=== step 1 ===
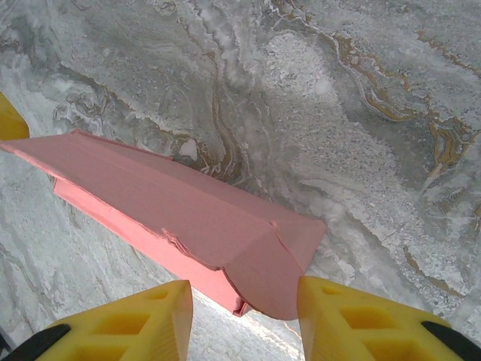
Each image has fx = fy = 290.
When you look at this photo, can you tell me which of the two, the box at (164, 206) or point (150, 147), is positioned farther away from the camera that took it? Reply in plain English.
Point (150, 147) is deeper.
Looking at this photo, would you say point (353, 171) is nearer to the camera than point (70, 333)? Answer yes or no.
no
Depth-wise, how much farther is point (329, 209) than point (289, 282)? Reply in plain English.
Around 89 mm deeper.
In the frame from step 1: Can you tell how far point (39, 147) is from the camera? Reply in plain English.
162 mm from the camera.
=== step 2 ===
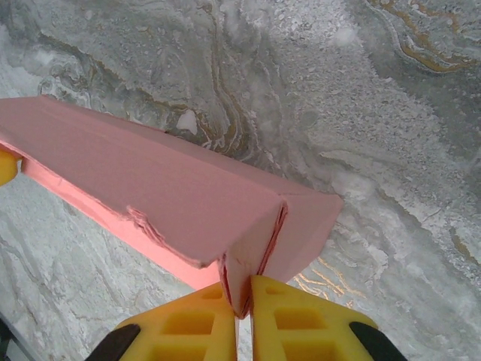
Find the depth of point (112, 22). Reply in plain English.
About 282 mm.
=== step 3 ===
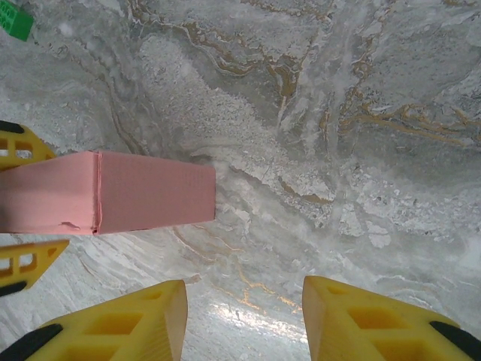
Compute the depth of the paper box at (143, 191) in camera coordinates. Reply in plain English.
Close to 168 mm.
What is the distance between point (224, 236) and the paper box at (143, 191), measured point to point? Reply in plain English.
It comes to 81 mm.
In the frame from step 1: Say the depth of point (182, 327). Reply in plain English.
Point (182, 327) sits about 82 mm away.
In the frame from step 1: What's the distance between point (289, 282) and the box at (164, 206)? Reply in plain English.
I'd say 60 mm.
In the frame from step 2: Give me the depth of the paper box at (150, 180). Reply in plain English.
It's about 91 mm away.
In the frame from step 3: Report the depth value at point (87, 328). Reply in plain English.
64 mm from the camera.
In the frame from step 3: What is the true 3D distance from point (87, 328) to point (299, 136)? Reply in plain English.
Close to 167 mm.
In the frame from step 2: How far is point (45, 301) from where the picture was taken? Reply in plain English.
It's about 317 mm away.
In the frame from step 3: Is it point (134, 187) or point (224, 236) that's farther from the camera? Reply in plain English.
I think point (224, 236).
